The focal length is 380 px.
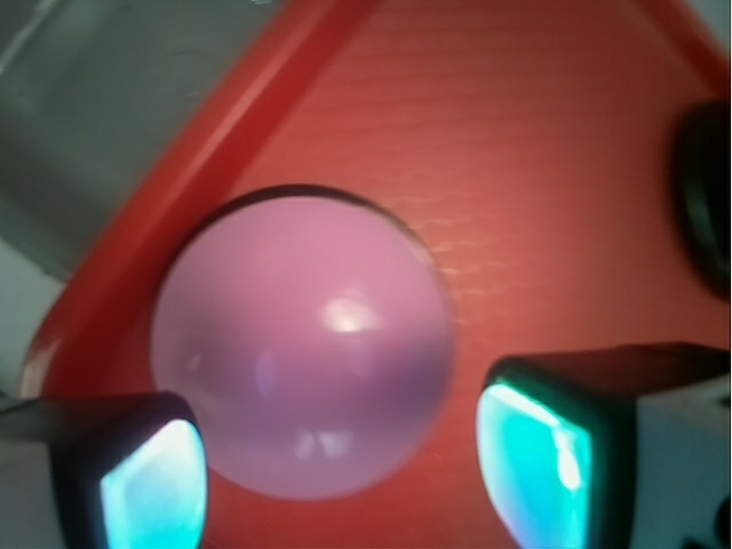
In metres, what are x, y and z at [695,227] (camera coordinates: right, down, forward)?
(0.129, -0.020, 0.128)

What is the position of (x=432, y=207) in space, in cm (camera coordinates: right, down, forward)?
(2.8, -2.3, 12.2)

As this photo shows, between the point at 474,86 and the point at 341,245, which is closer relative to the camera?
the point at 341,245

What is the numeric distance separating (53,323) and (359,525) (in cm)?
10.9

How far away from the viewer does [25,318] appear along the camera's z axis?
0.384 ft

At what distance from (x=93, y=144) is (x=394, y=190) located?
4.20 inches

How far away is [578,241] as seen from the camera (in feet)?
0.42

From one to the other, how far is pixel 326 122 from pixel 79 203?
89 millimetres

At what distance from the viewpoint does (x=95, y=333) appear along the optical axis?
0.10 metres

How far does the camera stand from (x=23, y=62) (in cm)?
12.3

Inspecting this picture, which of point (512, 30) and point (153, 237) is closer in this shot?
point (153, 237)

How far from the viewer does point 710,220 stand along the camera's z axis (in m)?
0.12

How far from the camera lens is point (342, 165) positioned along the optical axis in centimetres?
11.8

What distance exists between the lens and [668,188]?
0.446 ft

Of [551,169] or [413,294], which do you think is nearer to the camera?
[413,294]

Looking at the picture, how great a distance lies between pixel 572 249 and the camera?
129mm

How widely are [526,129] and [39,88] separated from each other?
17.5 centimetres

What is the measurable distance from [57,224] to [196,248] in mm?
74

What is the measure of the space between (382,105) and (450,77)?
0.03 meters

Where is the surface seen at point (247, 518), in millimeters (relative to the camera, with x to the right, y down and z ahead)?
(-31, 74, 114)

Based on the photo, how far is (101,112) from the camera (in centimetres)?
12.7
